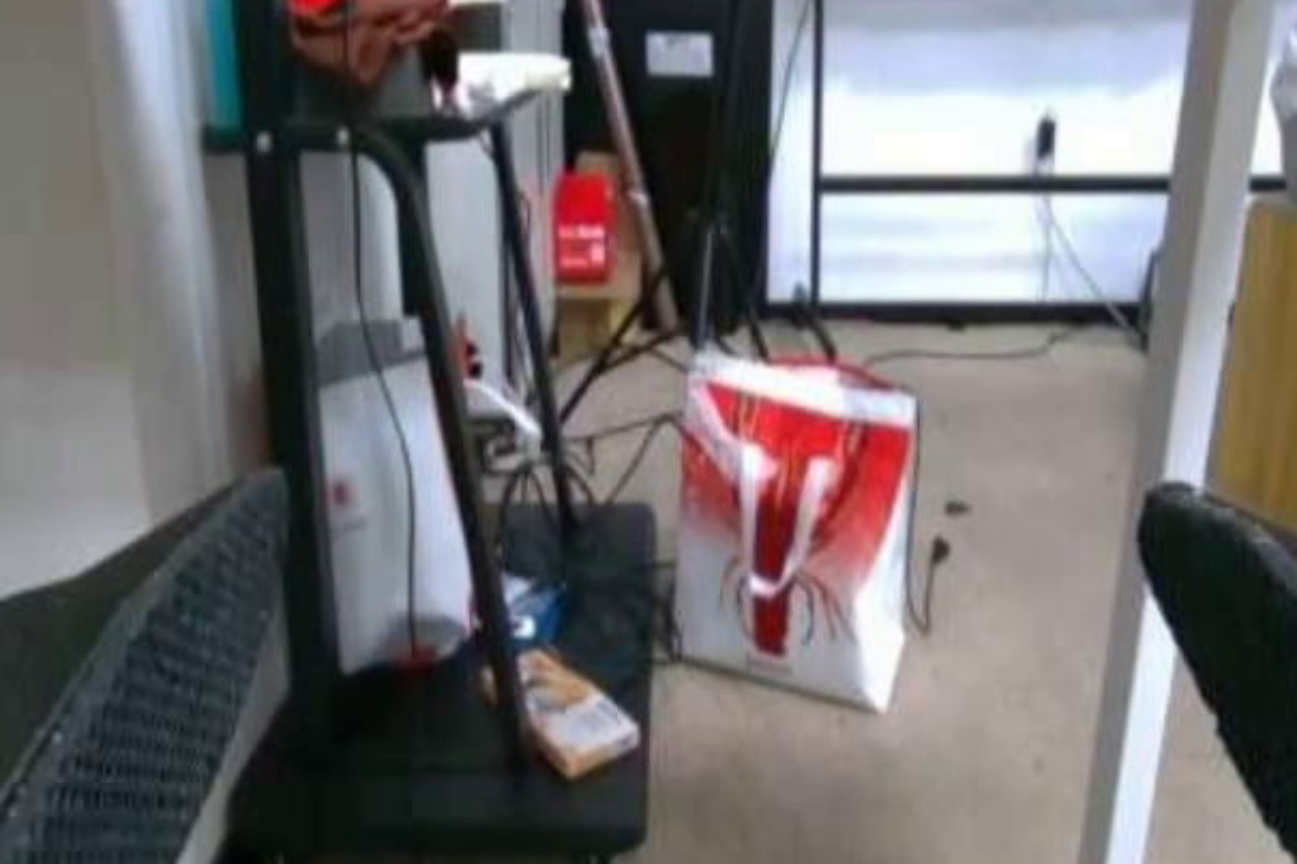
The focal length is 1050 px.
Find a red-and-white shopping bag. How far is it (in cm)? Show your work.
Location: (796, 530)
Edges: (679, 523), (910, 535)
Size in pixels = sqrt((910 - 679)^2 + (535 - 523)^2) = 231 px
Actual size: about 28.7 cm
Distance from the camera = focal length * actual size / size in pixels = 1050 * 28.7 / 231 = 130.5 cm
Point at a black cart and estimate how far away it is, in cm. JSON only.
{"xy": [446, 790], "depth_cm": 104.3}
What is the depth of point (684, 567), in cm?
136.5
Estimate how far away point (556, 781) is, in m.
1.048
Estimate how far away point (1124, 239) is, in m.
2.772
